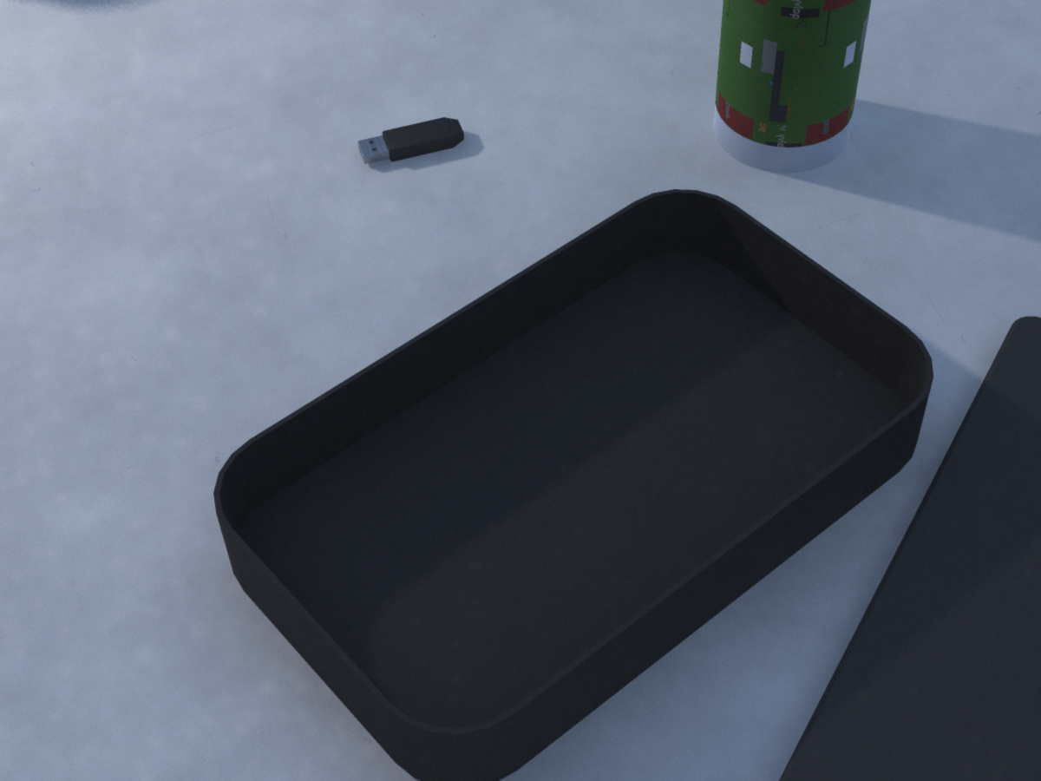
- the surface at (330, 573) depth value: 23 inches.
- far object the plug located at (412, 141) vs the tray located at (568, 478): The plug.
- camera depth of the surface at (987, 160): 29 inches.
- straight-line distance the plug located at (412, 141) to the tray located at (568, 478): 8 inches.
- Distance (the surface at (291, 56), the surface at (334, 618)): 13 inches.
